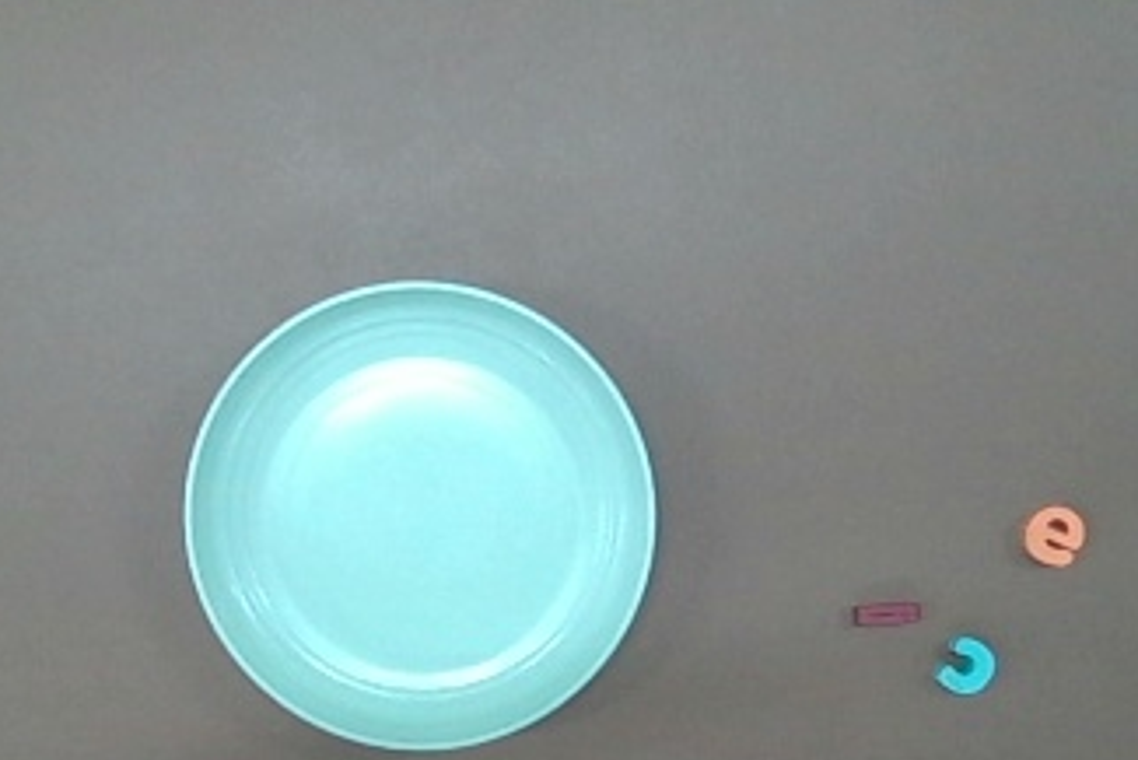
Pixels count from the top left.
Any idea how wide the green plate at pixel 418,506 is? Tell me briefly. Probably around 196 mm.
How much distance separates the camera from the green plate at pixel 418,506? Tell me briefly. It's about 587 mm away.
